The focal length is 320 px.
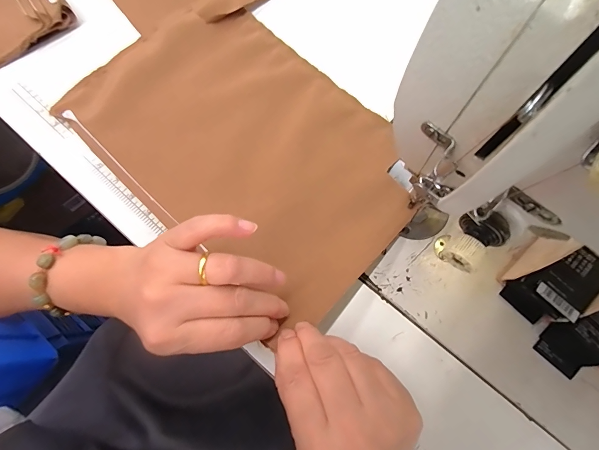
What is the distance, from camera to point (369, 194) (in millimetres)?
303

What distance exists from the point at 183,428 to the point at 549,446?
32.9cm

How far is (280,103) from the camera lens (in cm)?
33.7

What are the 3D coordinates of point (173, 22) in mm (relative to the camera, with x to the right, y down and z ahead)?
(-146, -235, 375)

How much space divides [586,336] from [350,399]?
0.640 ft

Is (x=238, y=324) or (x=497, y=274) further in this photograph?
(x=497, y=274)

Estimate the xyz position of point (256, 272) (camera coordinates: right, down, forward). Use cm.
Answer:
(-2.8, 3.1, 21.2)

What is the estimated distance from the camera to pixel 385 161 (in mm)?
314

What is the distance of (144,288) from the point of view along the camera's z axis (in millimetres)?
193

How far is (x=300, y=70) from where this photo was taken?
35.0cm

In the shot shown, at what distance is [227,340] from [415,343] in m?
0.164

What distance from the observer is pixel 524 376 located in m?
0.263

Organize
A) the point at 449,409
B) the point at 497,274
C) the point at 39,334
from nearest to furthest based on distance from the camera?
the point at 449,409 < the point at 497,274 < the point at 39,334

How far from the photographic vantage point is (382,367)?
0.689ft

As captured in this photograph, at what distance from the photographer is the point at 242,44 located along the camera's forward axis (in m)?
0.363

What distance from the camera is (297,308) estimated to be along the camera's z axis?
0.256m

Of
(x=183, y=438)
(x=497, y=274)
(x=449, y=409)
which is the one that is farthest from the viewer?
(x=183, y=438)

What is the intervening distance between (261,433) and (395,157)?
343 millimetres

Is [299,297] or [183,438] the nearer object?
[299,297]

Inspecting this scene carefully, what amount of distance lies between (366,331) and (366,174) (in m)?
0.144

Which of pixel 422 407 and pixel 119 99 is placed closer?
pixel 422 407

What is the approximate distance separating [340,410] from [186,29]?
16.16 inches

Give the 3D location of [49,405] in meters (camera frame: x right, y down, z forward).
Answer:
(-0.295, 0.213, 0.381)
